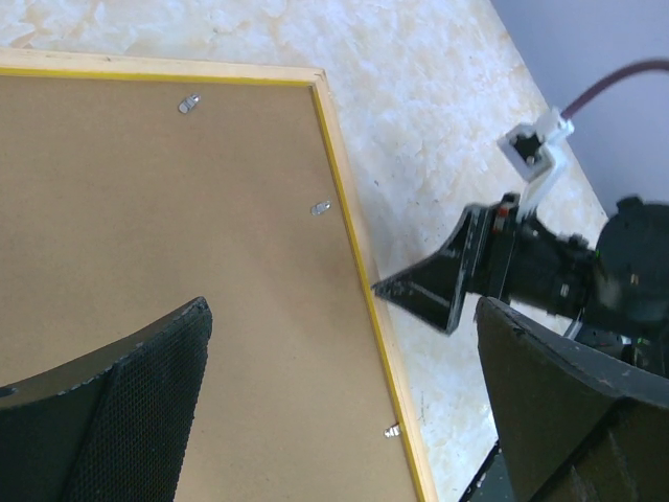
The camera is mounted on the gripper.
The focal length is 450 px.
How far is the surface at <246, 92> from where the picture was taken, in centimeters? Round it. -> about 41 cm
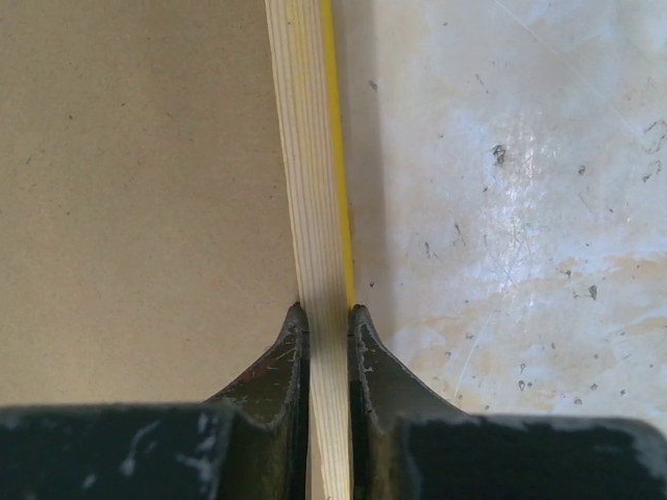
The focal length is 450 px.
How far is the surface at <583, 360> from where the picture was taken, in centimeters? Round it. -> about 15 cm
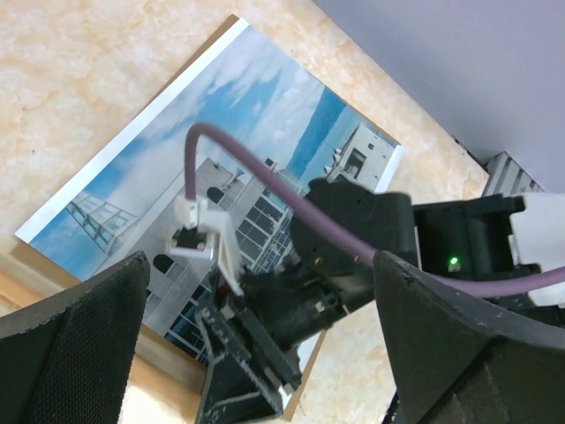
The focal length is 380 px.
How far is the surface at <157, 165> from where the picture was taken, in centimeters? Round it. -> about 40 cm
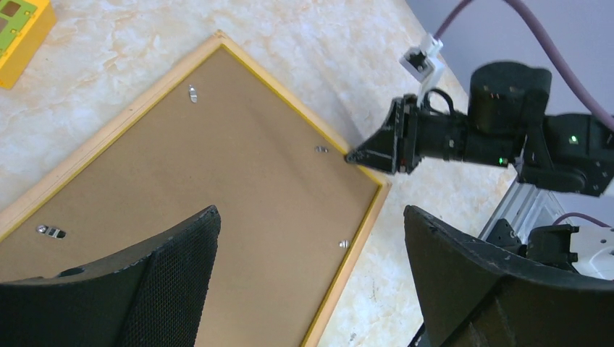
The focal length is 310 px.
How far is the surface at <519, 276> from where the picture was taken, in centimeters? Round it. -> about 7 cm
